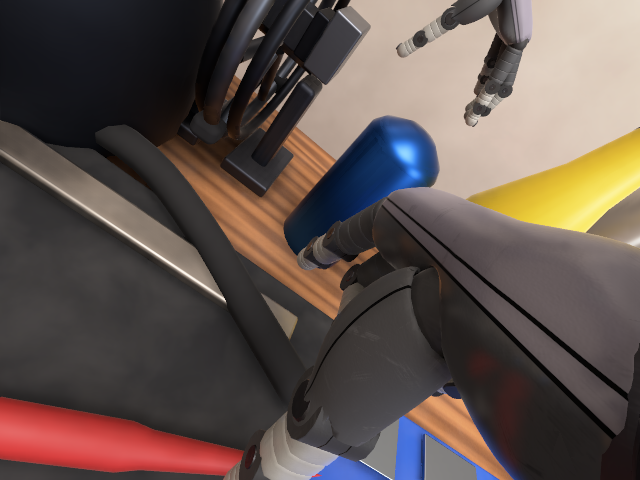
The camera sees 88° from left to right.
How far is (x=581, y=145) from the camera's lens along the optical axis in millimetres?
898

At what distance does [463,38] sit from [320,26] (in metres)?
0.763

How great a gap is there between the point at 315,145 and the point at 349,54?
20.0 cm

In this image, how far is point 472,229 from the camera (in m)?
0.074

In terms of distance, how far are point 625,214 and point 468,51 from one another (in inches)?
26.88

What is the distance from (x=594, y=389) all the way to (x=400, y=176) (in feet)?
0.682

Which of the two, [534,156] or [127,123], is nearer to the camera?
[127,123]

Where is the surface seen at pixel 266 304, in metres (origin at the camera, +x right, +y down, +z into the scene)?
(-0.036, 0.044, 0.225)

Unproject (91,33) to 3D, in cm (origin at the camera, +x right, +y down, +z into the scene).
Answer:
(-12.1, -10.9, 17.5)

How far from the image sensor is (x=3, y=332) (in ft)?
0.506

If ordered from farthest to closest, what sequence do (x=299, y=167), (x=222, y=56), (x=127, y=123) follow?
(x=299, y=167) > (x=127, y=123) > (x=222, y=56)

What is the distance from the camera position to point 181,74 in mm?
233

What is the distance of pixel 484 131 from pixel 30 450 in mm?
1071

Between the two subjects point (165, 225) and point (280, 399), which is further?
point (165, 225)

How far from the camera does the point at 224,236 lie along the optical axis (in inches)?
9.20

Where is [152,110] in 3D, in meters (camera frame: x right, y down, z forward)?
(-0.121, -0.094, 0.239)

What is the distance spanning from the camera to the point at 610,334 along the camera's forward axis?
4.4 cm

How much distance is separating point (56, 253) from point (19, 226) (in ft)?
0.077

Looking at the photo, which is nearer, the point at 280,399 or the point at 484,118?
the point at 280,399

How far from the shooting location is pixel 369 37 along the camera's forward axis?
0.874 m

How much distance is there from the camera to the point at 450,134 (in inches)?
38.12

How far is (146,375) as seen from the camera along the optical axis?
17.8 cm

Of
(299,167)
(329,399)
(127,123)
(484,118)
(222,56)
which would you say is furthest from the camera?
(484,118)
